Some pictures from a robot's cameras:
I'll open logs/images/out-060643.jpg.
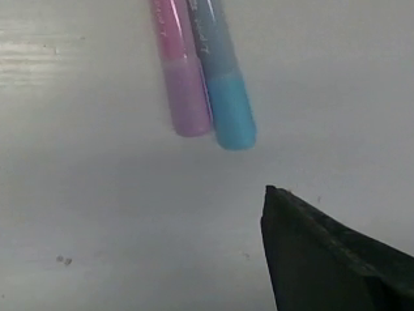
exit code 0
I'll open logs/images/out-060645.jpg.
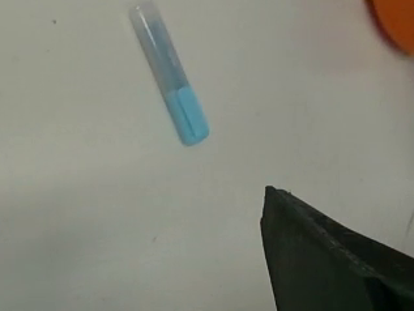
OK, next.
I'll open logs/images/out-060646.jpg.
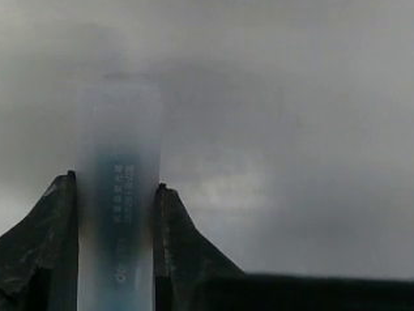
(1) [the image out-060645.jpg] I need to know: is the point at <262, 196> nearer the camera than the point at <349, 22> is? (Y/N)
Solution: Y.
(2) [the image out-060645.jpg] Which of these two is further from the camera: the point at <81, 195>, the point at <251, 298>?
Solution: The point at <251, 298>.
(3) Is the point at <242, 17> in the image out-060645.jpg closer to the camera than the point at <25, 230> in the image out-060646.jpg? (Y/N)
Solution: N.
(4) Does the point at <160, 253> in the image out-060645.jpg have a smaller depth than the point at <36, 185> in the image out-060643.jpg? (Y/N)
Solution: N.
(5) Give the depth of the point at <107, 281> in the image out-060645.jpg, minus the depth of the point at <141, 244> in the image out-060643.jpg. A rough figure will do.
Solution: 5 cm.
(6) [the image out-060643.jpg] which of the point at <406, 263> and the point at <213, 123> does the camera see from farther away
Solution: The point at <213, 123>.
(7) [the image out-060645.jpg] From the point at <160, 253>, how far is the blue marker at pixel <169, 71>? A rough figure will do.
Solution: 14 cm.
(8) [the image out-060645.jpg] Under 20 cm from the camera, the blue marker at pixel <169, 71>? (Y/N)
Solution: N.
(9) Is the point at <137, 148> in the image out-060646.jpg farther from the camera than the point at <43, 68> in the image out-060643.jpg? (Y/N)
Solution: N.
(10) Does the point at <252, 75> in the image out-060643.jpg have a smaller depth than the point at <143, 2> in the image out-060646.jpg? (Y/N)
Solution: N.
